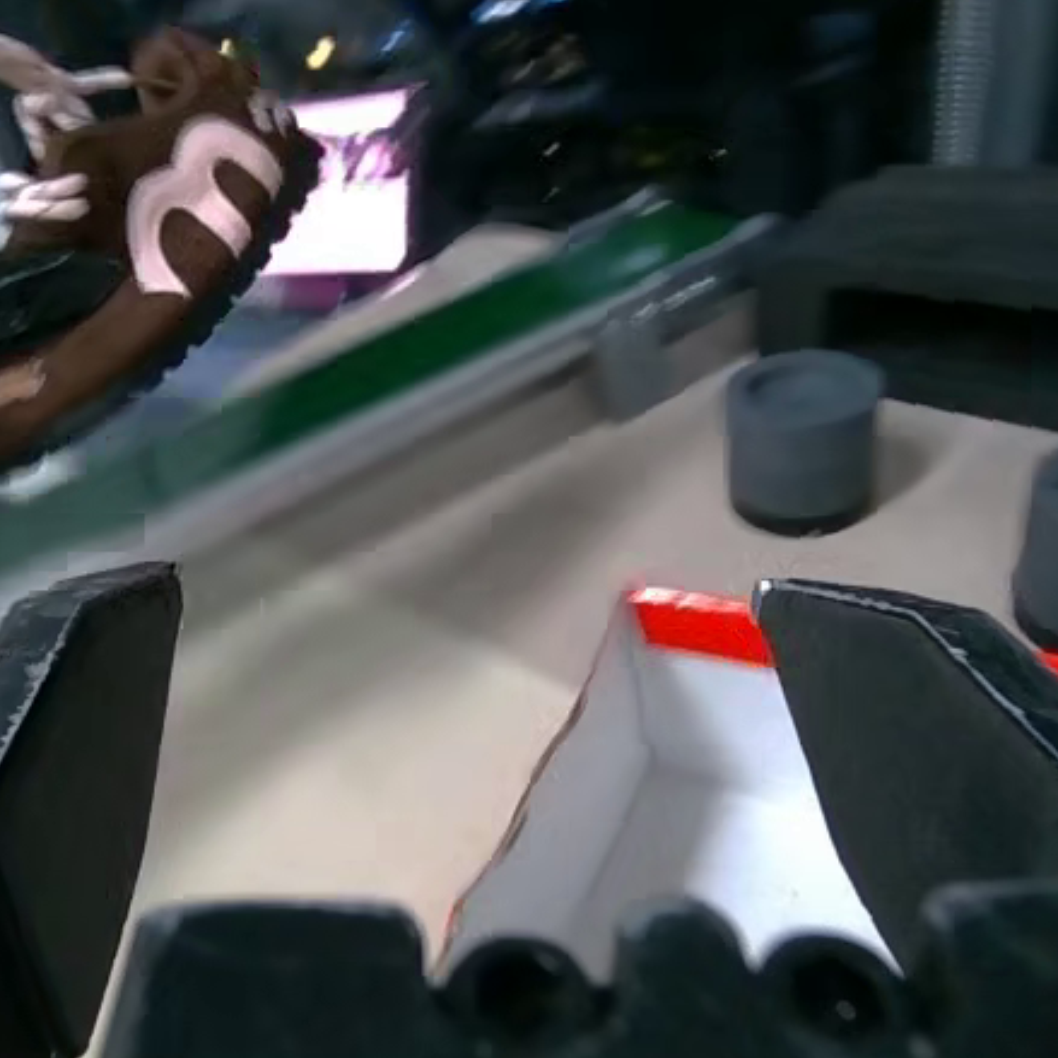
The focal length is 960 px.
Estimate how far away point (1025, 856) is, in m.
0.065
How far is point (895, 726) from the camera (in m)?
0.081
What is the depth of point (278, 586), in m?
0.505
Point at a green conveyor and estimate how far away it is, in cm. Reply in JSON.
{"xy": [367, 386], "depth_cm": 47.2}
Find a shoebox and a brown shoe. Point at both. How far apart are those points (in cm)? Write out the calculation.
Shoebox: pixel (702, 772), depth ≈ 31.6 cm
Brown shoe: pixel (136, 242), depth ≈ 30.8 cm
Offset in the image plane ≈ 25.5 cm
Depth offset = 31.6 - 30.8 = 0.8 cm
Total distance = √(offset in the image plane² + depth offset²) = √(25.5² + 0.8²) = 25.5 cm
